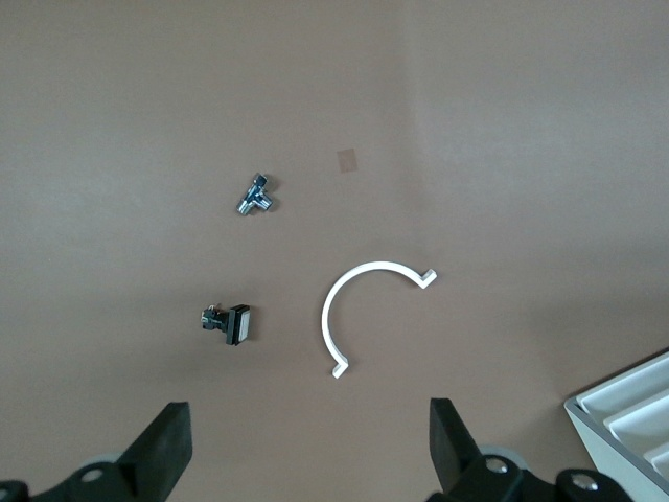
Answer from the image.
[request] Say the depth of point 48,220. (in centimeters) Leave out the unit.
[reply] 56.2
[request] Tell me the distance between the camera and point 69,249. (in centimeters) Leave out the unit.
[reply] 56.6
[request] Give me the depth of point 54,429. (in centimeters) Leave out the unit.
[reply] 59.2
[request] I want to know how far point 485,42 is from the camera. (in centimeters) Leave out the unit.
[reply] 53.1
[request] In this photo, does point 145,127 lie less than 40 centimeters from the point the shot was taken from? True or false?
[reply] false
[request] Based on this photo, what's the distance between point 54,429 and point 485,42, in centimeters? Leave out the unit.
[reply] 81.7
